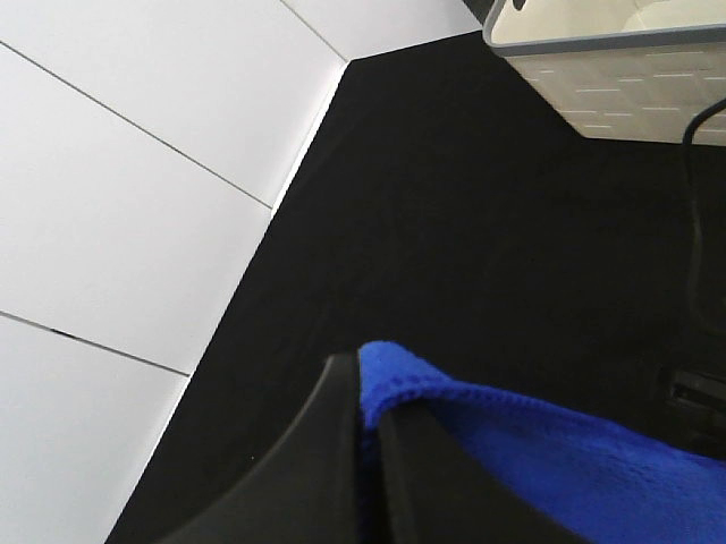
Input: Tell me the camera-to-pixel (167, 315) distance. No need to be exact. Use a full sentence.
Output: From the lens, pixel (167, 315) is about 1.00 m away.
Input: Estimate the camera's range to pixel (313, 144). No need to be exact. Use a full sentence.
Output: The z-distance from the camera to pixel (313, 144) is 1.16 m.
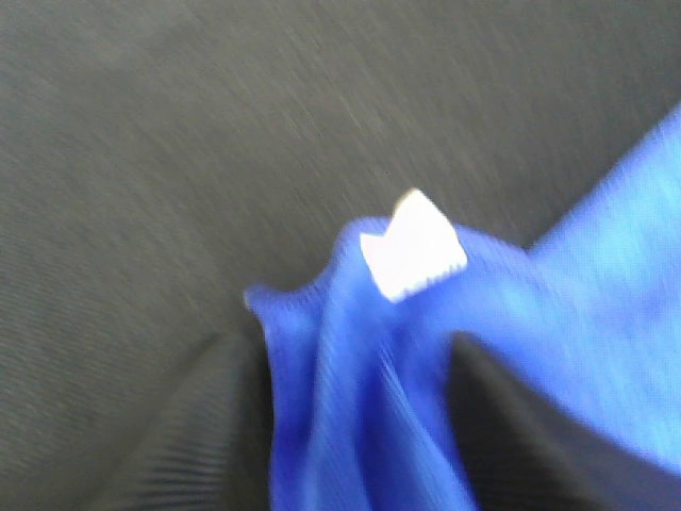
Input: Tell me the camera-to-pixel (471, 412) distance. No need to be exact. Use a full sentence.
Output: From the lens, pixel (471, 412) is about 0.11 m away.
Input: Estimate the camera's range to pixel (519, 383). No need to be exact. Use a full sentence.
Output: The z-distance from the camera to pixel (519, 383) is 0.09 m.
